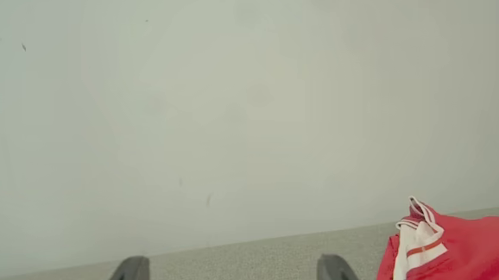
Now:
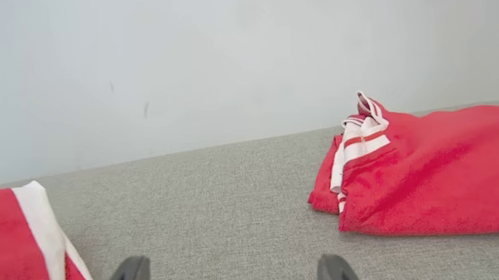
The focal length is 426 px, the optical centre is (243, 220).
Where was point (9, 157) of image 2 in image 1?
[82, 239]
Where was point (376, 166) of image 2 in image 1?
[436, 273]
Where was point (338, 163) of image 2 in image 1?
[400, 267]
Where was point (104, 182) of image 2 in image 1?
[178, 270]
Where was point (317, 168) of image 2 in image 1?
[376, 268]
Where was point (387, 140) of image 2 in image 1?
[444, 248]
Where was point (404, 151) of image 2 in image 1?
[461, 259]
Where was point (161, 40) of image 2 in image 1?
[228, 143]
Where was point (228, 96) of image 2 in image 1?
[284, 191]
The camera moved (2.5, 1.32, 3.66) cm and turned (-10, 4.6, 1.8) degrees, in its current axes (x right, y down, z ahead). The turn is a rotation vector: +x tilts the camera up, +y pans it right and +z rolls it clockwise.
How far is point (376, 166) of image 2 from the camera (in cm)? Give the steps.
Same point in image 1: (436, 273)
Lens distortion: small
Without the rotation = (436, 273) rotated by (10, -4.6, -1.8) degrees = (396, 193)
Disparity in y = 193 - 166 = 27 px
Pixels from centre = 193 - 220 = -27 px
Depth = (focal length * move down - pixels from centre * move ahead) / disparity = (426 * 1.32 - (-27) * 3.66) / 27 = (562.32 - (-98.82)) / 27 = 661.14 / 27 = 24.5 cm
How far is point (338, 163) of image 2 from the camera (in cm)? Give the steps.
Same point in image 1: (400, 267)
Lens distortion: small
Without the rotation = (400, 267) rotated by (10, -4.6, -1.8) degrees = (362, 188)
Disparity in y = 188 - 163 = 25 px
Pixels from centre = 188 - 220 = -32 px
Depth = (focal length * move down - pixels from centre * move ahead) / disparity = (426 * 1.32 - (-32) * 3.66) / 25 = (562.32 - (-117.12)) / 25 = 679.44 / 25 = 27.2 cm
